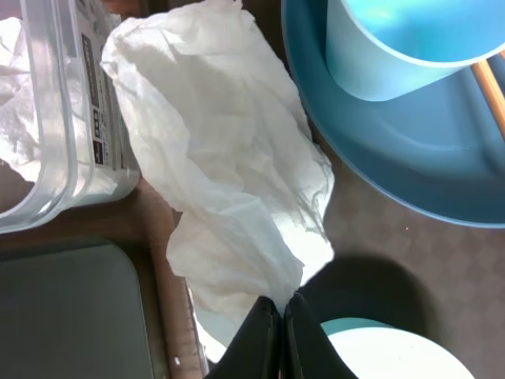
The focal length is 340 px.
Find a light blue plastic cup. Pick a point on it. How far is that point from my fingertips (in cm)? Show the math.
Where the fingertips would meet: at (273, 311), depth ~ 9.5 cm
Light blue plastic cup: at (402, 42), depth ~ 20.2 cm
Ahead = object depth - fingertip depth = 20.2 - 9.5 = 10.7 cm
Right of the fingertips ~ 7.5 cm
Down from the fingertips ~ -12.1 cm
Total distance = sqrt(ahead**2 + right**2 + down**2) = sqrt(10.7**2 + 7.5**2 + (-12.1)**2) = 17.8 cm
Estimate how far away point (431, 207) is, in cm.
16.2
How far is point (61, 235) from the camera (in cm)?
20.0
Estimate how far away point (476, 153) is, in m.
0.204
